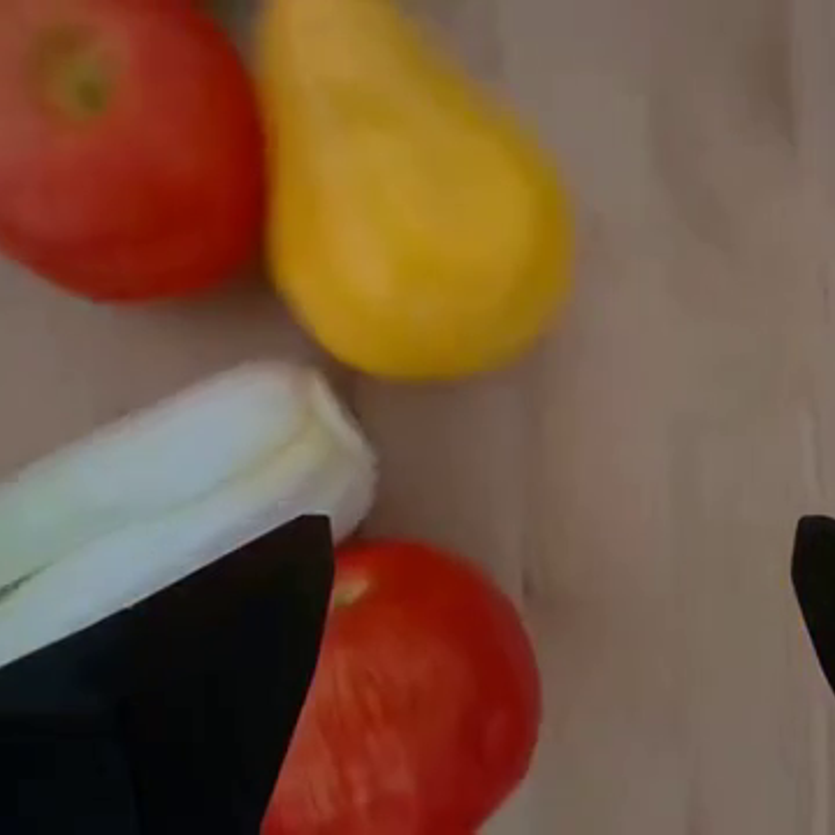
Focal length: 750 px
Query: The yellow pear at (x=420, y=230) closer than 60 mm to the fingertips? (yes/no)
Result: no
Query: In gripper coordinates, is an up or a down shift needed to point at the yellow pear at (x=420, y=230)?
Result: up
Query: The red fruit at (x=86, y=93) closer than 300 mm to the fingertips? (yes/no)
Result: yes
